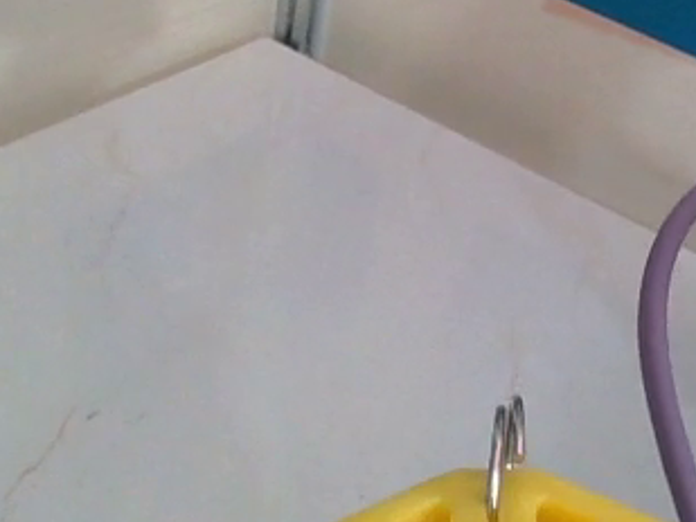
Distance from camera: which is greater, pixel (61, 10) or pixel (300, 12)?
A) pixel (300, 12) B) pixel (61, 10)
A
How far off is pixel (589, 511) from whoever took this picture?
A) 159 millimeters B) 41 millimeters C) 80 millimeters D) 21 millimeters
C
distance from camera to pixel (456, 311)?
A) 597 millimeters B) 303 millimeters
A
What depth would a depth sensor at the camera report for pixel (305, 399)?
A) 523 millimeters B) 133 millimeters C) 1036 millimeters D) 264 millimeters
A
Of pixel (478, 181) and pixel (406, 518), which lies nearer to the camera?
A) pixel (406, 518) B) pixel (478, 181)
A
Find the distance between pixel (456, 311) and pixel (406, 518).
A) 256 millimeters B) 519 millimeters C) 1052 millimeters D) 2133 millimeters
B
